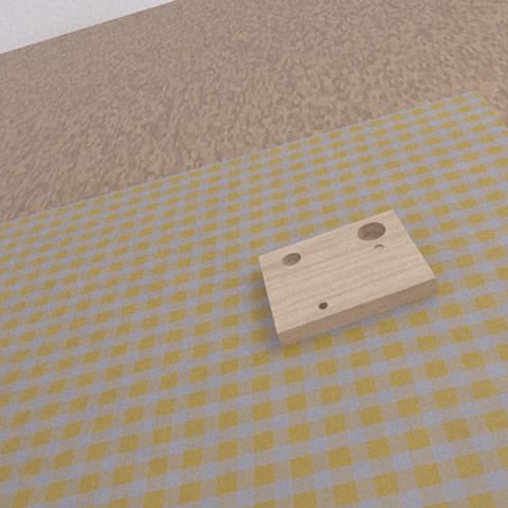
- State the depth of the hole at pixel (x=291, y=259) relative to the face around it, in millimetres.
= 10
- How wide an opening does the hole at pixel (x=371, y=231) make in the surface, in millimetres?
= 31
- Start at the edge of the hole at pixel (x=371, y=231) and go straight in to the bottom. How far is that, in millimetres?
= 15
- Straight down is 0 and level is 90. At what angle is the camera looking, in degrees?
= 55
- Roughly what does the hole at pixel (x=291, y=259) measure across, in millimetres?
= 21
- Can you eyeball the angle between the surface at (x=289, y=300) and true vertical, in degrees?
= 90
